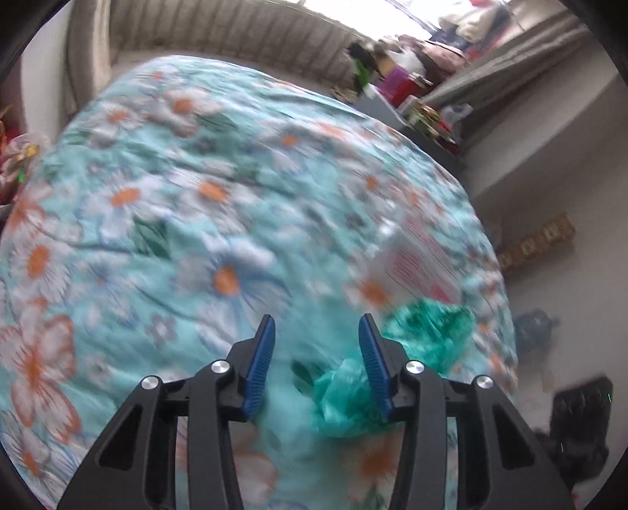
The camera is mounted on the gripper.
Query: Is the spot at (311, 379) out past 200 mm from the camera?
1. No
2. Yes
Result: 1
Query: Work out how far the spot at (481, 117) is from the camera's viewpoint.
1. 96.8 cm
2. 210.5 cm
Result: 1
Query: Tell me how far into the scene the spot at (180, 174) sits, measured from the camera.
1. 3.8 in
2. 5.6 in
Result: 2
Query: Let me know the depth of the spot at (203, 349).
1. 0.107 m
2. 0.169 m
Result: 1
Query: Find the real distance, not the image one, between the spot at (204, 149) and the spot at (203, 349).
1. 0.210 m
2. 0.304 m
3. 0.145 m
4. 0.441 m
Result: 3
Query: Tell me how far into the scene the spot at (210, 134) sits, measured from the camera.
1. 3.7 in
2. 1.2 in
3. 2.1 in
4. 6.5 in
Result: 4
